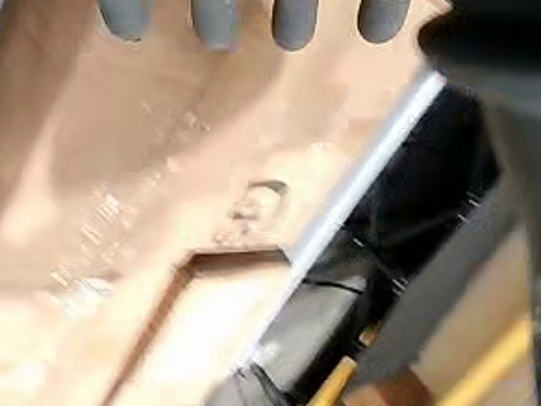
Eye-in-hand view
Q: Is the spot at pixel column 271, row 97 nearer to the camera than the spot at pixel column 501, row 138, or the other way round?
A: The spot at pixel column 501, row 138 is closer to the camera.
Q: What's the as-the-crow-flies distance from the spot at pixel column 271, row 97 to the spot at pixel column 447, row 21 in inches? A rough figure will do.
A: Best guess: 12 in.
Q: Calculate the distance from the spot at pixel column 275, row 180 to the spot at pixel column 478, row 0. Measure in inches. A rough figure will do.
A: It comes to 14 in.
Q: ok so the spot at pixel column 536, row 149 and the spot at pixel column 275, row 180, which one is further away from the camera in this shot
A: The spot at pixel column 275, row 180 is further away.
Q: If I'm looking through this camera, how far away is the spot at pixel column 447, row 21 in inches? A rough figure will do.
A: The spot at pixel column 447, row 21 sits about 3 in away.
